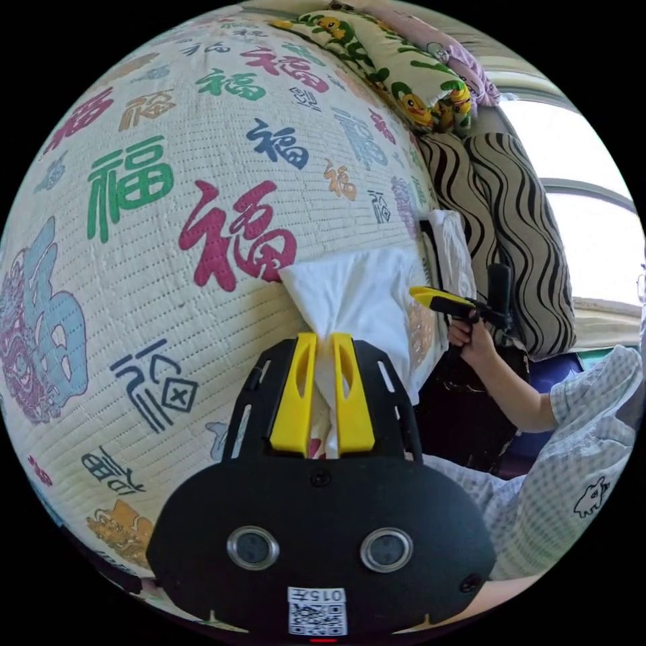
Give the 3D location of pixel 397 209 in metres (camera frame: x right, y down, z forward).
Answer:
(0.147, -0.247, 0.326)

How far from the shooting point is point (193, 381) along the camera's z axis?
13.2cm

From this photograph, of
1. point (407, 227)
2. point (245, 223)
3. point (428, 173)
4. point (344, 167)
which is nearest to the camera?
point (245, 223)

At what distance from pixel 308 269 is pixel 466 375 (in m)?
0.747

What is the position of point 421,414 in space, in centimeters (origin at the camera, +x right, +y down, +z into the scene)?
(36.9, 32.5, 63.4)

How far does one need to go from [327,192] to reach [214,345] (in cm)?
22.2

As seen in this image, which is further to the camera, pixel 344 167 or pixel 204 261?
pixel 344 167

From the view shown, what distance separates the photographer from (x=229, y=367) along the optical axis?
0.496 ft

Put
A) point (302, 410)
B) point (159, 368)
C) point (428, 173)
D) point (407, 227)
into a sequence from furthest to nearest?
point (428, 173)
point (407, 227)
point (159, 368)
point (302, 410)

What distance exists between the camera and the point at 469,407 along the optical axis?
1.715ft

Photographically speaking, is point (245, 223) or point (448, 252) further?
point (448, 252)

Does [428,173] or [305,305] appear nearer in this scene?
[305,305]

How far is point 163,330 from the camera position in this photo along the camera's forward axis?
0.376 feet

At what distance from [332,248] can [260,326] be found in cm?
12.6

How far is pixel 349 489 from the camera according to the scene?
4.2cm

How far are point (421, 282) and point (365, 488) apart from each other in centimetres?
44.8

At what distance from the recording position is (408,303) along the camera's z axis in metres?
0.352

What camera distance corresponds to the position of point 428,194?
505mm

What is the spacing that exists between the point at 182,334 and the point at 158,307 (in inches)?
1.16

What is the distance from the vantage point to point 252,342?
0.536 ft

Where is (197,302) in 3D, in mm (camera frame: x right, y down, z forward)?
(-104, -22, 131)

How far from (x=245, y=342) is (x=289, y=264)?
8.7 centimetres

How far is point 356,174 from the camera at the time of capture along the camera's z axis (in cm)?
24.3
